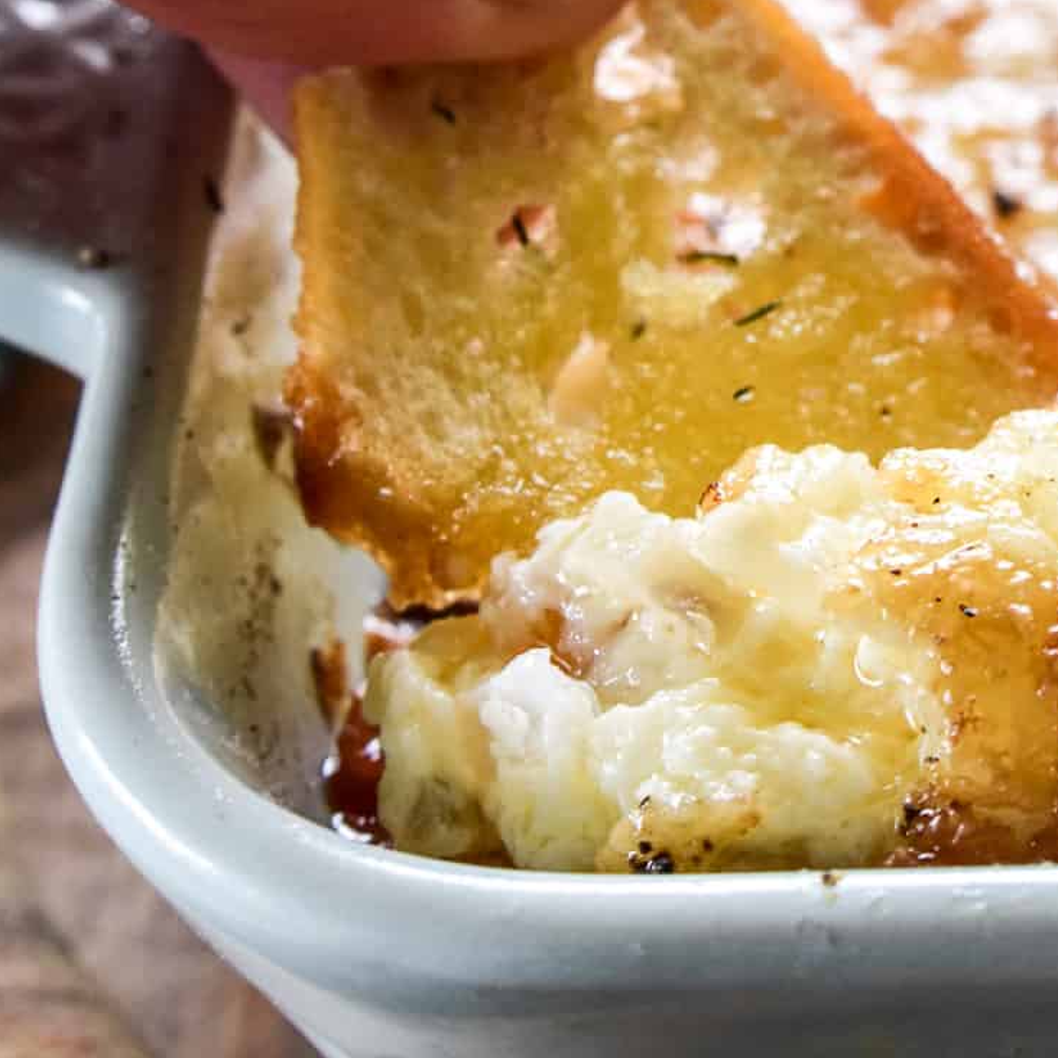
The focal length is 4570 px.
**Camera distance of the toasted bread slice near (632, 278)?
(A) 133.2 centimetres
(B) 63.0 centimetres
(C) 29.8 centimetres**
(C) 29.8 centimetres

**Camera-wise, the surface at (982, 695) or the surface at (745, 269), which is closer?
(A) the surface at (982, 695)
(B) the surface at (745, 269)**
(A) the surface at (982, 695)

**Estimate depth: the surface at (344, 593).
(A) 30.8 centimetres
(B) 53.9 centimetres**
(A) 30.8 centimetres

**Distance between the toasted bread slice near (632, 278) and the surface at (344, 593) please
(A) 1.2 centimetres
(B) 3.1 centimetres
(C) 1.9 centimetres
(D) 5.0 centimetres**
(B) 3.1 centimetres

